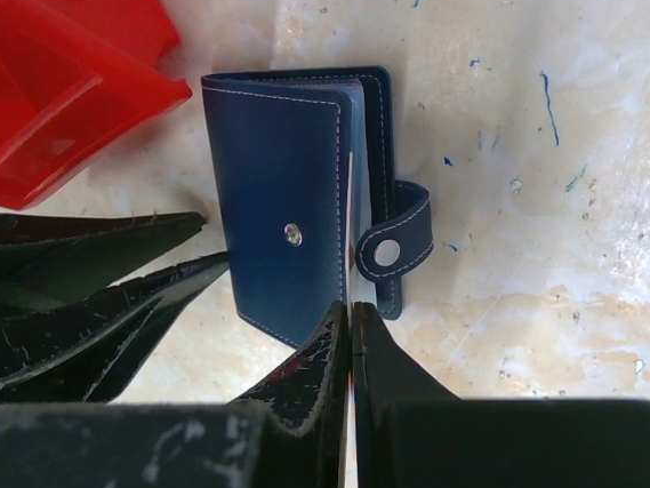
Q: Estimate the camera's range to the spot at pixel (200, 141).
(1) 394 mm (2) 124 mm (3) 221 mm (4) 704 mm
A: 3
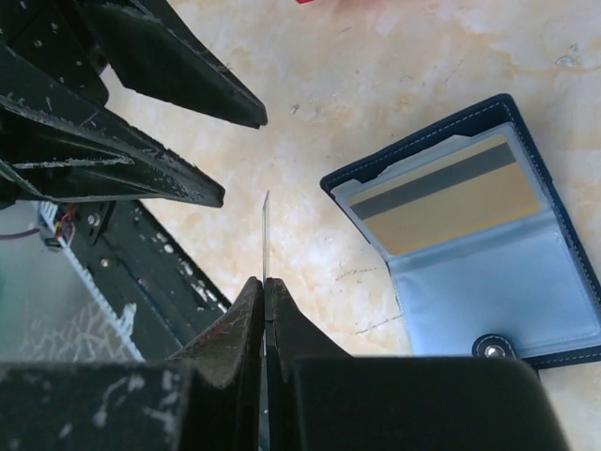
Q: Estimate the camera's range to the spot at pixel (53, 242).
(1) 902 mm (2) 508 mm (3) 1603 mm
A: 2
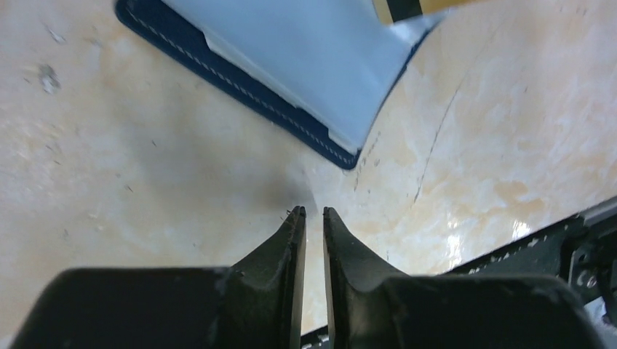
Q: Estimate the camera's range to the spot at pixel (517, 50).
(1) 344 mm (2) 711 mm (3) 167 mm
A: 3
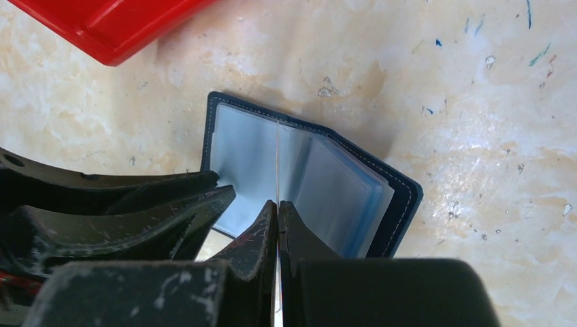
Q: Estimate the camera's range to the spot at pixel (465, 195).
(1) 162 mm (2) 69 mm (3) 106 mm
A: 1
